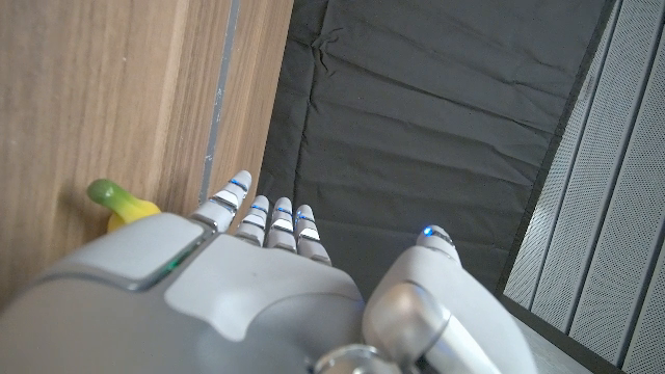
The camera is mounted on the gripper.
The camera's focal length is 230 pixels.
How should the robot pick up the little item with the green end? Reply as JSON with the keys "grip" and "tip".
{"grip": "gentle", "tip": "Move the hand so the item is between the thumb and fingers, then close slowly around its middle."}
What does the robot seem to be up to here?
Possibly reaching for a nearby object
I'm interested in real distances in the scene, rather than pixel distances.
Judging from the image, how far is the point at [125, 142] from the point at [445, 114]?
About 71.2 cm
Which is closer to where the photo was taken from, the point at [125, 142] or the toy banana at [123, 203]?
The toy banana at [123, 203]
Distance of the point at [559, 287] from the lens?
About 124.5 cm
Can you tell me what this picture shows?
A grey and white robotic hand with small blue lights on its fingers is next to a wood-grain surface with a yellow and green object on it, with a creased dark sheet and perforated grey panels beyond.
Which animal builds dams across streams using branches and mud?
The beaver
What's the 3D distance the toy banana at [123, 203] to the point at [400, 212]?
About 65.4 cm
